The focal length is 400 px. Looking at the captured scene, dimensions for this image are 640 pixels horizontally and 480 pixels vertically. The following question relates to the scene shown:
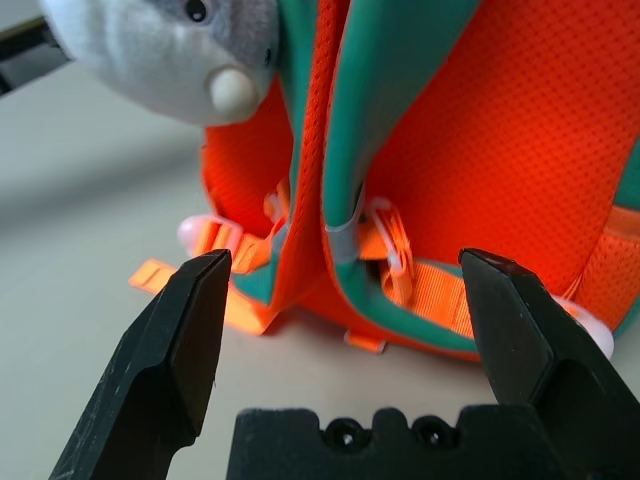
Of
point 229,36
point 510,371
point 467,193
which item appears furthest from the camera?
point 467,193

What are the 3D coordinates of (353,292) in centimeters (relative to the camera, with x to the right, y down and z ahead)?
(1.8, 2.4, 17.7)

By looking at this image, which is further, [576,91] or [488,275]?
[576,91]

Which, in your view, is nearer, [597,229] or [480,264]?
[480,264]

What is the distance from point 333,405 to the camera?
0.240 m

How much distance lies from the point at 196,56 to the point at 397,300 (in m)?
0.126

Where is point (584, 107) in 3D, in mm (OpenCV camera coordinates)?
(100, -49, 143)

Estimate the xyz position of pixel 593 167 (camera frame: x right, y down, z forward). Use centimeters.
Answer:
(10.9, -2.8, 15.2)

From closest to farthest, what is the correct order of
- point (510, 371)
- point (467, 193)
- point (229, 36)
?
point (510, 371) < point (229, 36) < point (467, 193)

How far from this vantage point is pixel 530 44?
137 millimetres

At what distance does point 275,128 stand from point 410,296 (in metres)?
0.102

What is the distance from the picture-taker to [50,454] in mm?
231

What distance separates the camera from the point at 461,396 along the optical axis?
0.235 m

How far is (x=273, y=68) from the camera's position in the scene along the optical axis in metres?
0.140

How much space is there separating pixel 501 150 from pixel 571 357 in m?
0.109

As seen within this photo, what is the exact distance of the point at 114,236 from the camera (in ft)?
1.243

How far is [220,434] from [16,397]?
147 mm

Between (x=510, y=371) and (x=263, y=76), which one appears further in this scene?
(x=263, y=76)

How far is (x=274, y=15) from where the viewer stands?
129 millimetres

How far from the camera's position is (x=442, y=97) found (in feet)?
0.513

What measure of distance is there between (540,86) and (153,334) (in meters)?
0.153

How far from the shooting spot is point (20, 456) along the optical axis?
0.766 ft

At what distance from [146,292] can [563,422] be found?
307mm
